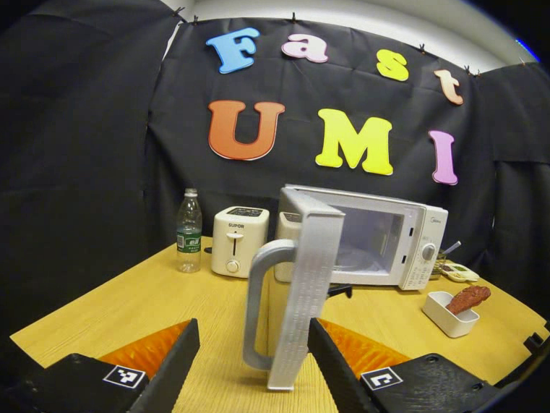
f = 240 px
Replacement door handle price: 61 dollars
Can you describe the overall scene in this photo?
A gripper with two orange-padded fingers reaches over a light wooden table holding kitchen items, including an appliance with its door swung open. Behind the table hangs a dark curtain decorated with large colorful letters.
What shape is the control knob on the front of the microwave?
The knob is round.
Estimate depth: the white toaster near (x=238, y=241).
488 millimetres
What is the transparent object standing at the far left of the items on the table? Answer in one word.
Bottle
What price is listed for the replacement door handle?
61 dollars
Give an estimate of the distance between the white microwave near (x=394, y=248) and the white toaster near (x=238, y=241).
363 millimetres
